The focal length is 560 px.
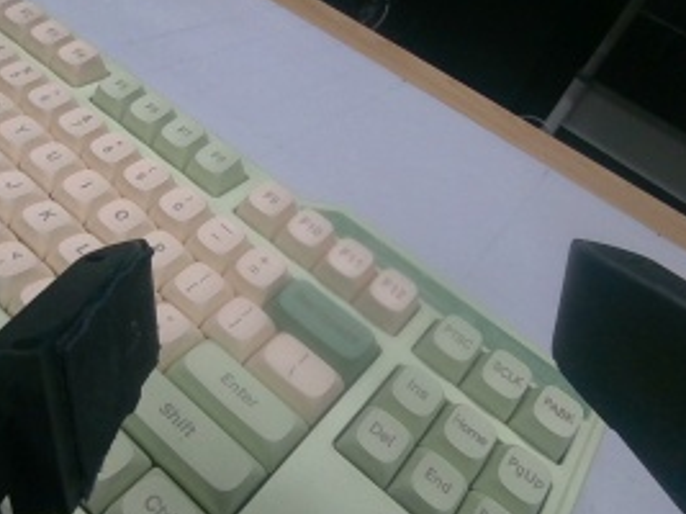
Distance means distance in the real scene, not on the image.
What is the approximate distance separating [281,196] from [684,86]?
146.8cm

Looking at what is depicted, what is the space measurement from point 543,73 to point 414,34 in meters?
0.428

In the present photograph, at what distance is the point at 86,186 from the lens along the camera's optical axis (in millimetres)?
190

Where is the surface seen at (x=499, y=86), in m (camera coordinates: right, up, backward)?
(0.443, 0.486, -1.610)

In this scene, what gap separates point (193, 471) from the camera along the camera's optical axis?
138 millimetres

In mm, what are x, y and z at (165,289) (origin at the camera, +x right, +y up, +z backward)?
(-57, -10, -176)

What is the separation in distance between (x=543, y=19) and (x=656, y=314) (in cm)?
160.8

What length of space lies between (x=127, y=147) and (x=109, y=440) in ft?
0.503

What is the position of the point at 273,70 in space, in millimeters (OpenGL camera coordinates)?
(-45, 120, -357)

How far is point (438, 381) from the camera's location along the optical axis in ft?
0.575

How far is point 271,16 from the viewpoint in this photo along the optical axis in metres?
0.410

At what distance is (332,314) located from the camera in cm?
18.2

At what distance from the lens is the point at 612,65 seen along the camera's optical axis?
141.9cm

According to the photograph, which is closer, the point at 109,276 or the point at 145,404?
the point at 109,276

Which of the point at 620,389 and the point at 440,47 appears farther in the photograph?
the point at 440,47

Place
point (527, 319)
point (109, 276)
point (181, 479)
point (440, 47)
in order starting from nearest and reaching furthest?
1. point (109, 276)
2. point (181, 479)
3. point (527, 319)
4. point (440, 47)

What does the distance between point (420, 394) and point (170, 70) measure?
0.244m

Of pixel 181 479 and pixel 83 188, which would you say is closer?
pixel 181 479

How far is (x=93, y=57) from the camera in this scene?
233 mm

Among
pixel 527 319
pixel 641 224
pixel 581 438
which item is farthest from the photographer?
pixel 641 224

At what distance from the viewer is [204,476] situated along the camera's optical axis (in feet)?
0.451

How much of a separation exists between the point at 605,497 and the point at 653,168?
1.470 m

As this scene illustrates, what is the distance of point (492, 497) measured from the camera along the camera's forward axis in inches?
6.36
